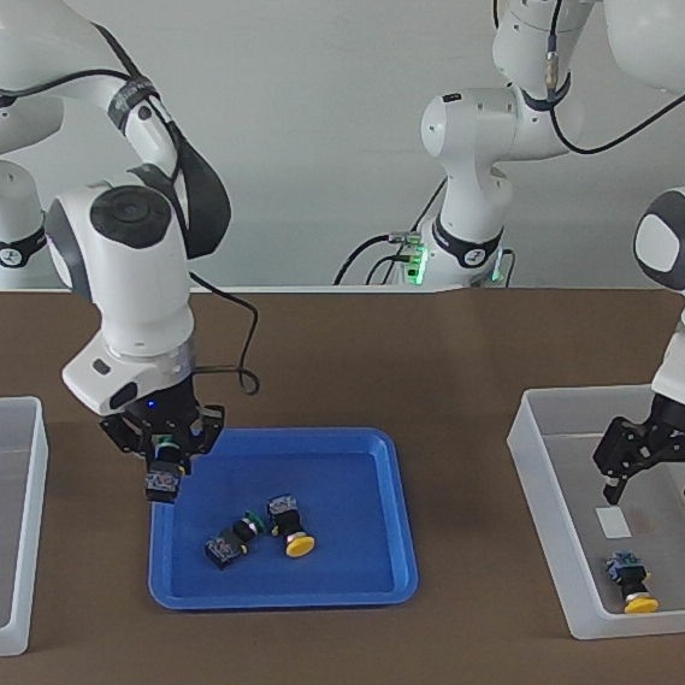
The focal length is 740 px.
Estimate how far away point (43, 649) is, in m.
0.88
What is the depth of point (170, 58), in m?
1.55
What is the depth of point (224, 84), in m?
1.60
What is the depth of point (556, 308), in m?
1.23
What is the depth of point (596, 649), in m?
0.90
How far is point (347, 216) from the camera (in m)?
1.91
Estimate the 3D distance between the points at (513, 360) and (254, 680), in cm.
64.9
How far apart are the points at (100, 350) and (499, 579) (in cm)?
58.7
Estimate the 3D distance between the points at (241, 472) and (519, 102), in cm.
69.5
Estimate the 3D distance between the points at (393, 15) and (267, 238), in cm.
61.8
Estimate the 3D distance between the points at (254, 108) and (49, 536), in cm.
113.8
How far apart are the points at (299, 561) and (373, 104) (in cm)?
116.7
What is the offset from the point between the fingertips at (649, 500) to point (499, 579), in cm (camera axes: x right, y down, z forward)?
-11.8, 11.5, 14.0
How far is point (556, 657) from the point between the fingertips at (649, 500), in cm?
22.4
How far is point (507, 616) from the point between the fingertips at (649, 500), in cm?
22.4
